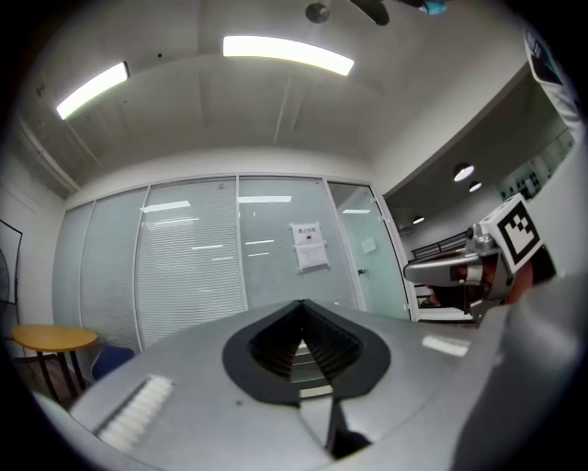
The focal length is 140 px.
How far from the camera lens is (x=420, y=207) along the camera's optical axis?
4.550 metres

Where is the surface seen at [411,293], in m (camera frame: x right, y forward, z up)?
(1.595, 1.483, -0.839)

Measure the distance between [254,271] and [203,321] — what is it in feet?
1.964

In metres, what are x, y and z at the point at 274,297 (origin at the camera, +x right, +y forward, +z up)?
(-0.184, 1.113, -0.554)

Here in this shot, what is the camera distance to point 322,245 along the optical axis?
1.399 meters

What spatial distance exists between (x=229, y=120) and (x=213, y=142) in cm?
52.9

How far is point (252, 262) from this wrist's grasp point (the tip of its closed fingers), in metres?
1.145

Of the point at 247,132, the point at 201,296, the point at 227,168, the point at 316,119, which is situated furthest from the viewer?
the point at 316,119

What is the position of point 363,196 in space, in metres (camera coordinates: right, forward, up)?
(1.141, 2.145, 0.622)

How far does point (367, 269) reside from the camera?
7.153 feet

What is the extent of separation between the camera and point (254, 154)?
5.246 feet

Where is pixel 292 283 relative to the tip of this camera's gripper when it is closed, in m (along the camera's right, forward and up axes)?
(-0.035, 1.084, -0.401)

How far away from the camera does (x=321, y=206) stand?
1.576 metres

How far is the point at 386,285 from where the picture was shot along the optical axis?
5.976 ft

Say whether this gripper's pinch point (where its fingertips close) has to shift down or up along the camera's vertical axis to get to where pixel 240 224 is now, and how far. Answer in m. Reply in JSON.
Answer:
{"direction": "up", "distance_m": 0.133}

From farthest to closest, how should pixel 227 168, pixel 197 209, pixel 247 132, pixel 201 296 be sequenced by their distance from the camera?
pixel 247 132
pixel 227 168
pixel 197 209
pixel 201 296

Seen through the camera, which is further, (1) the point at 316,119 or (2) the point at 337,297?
(1) the point at 316,119

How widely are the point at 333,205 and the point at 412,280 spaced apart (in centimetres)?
153.5

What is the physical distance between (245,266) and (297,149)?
1.724 m

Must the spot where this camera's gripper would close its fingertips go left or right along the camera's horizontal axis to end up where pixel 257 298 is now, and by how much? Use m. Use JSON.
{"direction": "left", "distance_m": 0.327}

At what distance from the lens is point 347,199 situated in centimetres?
208.0

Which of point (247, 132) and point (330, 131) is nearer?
point (247, 132)

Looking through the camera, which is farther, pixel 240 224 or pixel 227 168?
pixel 227 168

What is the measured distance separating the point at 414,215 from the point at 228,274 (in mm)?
6567

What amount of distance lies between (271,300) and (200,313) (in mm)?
602

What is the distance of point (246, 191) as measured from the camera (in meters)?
1.392

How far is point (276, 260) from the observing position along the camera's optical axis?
123.0cm
